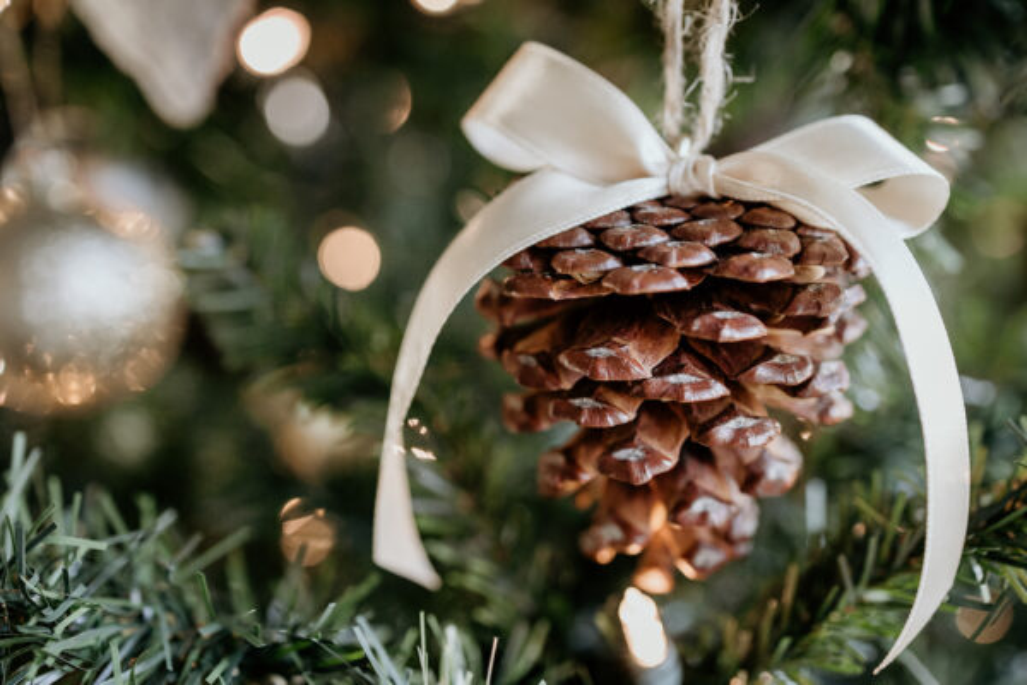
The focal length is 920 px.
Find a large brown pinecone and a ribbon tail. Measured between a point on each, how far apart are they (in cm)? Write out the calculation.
Large brown pinecone: at (675, 369), depth: about 17.4 cm
Ribbon tail: at (916, 346), depth: about 17.1 cm
Gap across the image: about 4.5 cm
Depth gap = 17.4 - 17.1 = 0.3 cm
Distance = sqrt(gap across the image^2 + depth gap^2) = sqrt(4.5^2 + 0.3^2) = 4.5 cm
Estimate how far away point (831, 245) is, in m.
0.172
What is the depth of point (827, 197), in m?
0.174
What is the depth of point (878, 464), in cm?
25.9
